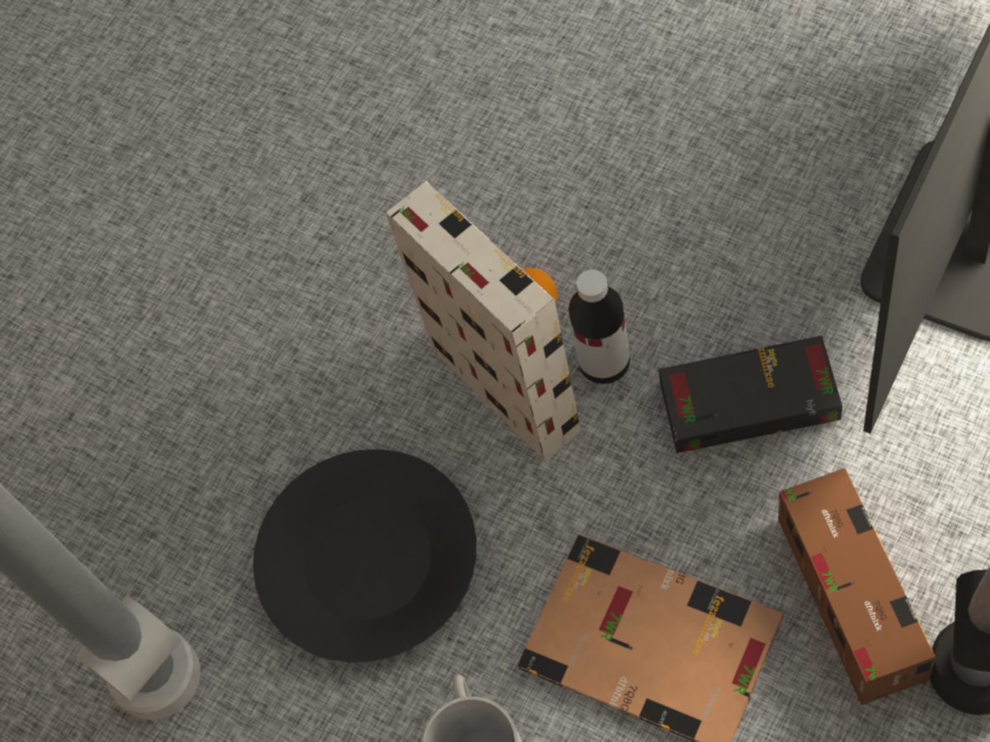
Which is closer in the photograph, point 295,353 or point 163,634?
point 163,634

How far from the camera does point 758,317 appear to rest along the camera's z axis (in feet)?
6.15

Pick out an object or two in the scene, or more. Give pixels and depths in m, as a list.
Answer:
- box (855, 587): 1.646 m
- bottle (599, 329): 1.756 m

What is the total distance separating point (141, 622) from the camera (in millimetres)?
1665

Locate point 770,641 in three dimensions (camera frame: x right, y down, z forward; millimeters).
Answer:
(269, 265, 1698)

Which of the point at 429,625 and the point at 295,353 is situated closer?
the point at 429,625

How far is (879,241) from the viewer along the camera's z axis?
74.27 inches

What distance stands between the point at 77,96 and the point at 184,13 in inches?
6.72

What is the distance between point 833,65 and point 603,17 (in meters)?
0.28

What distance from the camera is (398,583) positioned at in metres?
1.78

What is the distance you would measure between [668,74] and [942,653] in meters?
0.76

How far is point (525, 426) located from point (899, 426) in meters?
0.39

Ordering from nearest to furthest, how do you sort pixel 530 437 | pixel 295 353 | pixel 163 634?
pixel 163 634, pixel 530 437, pixel 295 353

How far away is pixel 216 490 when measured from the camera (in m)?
1.86

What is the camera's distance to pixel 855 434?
1.80m

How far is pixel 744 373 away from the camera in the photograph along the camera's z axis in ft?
5.93

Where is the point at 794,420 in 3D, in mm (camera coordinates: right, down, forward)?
(309, 52, 1790)

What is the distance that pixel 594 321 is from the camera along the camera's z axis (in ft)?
5.74
